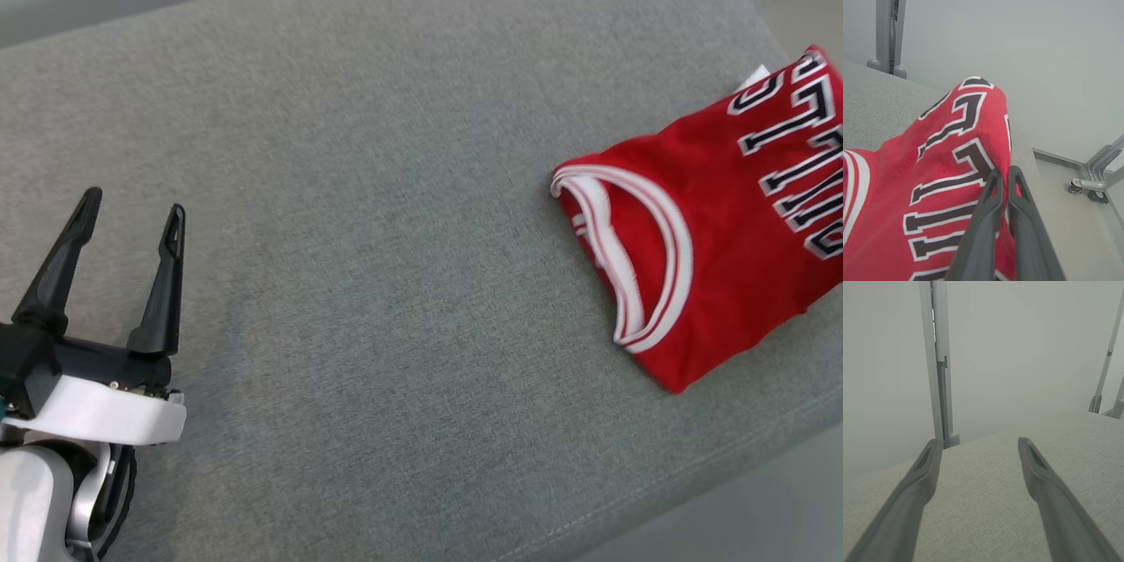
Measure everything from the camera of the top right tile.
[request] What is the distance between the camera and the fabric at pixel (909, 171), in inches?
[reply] 5.5
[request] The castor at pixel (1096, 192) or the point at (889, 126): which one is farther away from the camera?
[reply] castor at pixel (1096, 192)
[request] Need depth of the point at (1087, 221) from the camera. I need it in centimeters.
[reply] 77.3
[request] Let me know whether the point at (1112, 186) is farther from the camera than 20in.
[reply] Yes
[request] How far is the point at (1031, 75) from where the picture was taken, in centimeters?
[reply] 66.8
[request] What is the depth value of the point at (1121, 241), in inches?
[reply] 28.5
